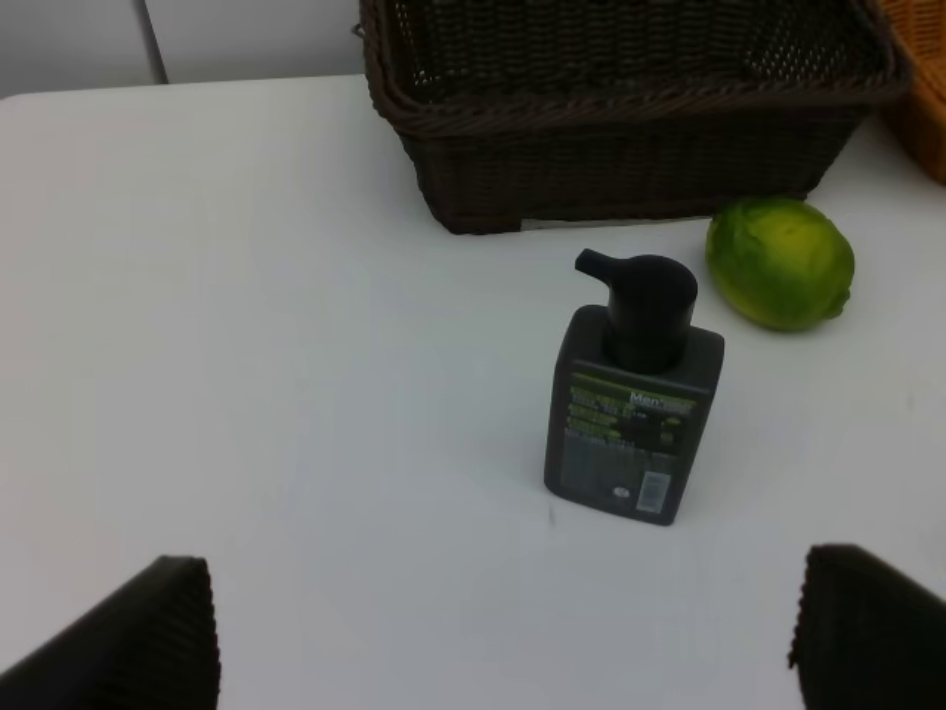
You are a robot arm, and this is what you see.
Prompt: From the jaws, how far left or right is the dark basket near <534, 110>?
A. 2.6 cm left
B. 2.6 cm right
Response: B. 2.6 cm right

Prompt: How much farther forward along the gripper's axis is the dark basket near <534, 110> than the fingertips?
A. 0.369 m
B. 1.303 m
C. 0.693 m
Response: A. 0.369 m

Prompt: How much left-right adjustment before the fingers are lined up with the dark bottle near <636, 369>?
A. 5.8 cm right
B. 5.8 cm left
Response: A. 5.8 cm right

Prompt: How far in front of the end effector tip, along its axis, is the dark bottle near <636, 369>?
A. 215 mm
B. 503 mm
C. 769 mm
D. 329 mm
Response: A. 215 mm

